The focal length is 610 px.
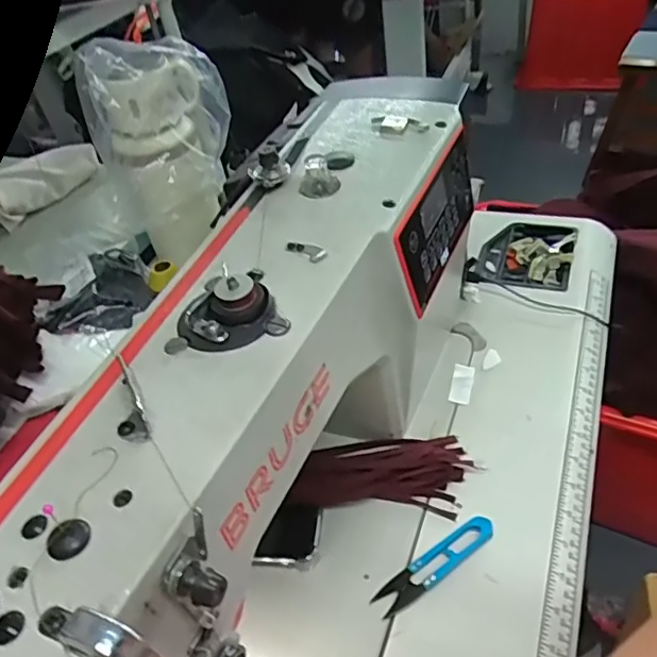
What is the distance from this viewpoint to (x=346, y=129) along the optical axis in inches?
18.14

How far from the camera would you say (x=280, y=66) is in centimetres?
157.4

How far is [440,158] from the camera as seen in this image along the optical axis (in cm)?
44.2

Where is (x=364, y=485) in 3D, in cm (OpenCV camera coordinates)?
(2.8, 12.2, 47.9)

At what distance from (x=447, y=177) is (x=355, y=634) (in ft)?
1.081

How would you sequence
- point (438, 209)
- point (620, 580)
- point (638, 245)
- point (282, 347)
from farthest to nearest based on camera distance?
point (620, 580) → point (638, 245) → point (438, 209) → point (282, 347)

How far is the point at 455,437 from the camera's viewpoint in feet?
1.688

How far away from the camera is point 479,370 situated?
565mm

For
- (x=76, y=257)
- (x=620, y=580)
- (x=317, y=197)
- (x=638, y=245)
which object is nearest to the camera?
(x=317, y=197)

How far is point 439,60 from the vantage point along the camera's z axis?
209.4cm

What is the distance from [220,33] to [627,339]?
4.283ft

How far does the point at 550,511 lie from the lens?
1.511 feet

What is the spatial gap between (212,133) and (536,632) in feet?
1.656

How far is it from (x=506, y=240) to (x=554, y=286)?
0.304ft

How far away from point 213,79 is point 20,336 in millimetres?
293

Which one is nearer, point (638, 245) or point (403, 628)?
point (403, 628)

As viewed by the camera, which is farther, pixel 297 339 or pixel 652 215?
pixel 652 215

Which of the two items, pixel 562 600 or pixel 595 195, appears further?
pixel 595 195

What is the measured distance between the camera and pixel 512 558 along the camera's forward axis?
17.27 inches

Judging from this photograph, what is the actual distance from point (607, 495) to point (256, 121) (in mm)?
1146

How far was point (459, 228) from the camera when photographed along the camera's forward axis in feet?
1.598

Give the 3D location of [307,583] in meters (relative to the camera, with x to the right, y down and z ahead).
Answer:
(-0.015, 0.184, 0.445)

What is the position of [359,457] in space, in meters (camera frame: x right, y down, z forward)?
(0.025, 0.104, 0.497)
